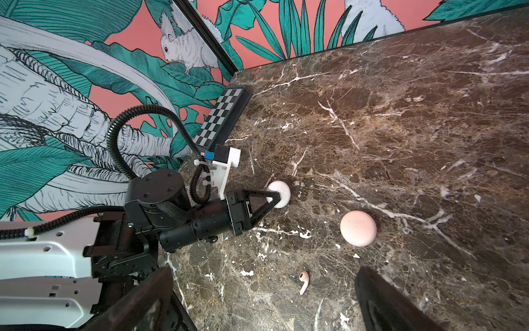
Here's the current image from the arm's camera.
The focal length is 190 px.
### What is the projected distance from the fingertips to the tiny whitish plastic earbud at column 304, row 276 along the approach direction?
13.0 cm

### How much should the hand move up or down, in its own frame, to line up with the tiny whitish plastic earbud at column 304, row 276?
18.4 cm down

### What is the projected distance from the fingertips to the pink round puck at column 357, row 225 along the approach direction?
14.9 cm

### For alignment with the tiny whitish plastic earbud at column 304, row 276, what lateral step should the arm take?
6.9 cm right

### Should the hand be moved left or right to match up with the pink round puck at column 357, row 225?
right

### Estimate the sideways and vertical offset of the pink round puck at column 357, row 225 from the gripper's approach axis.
14.4 cm right and 10.4 cm down

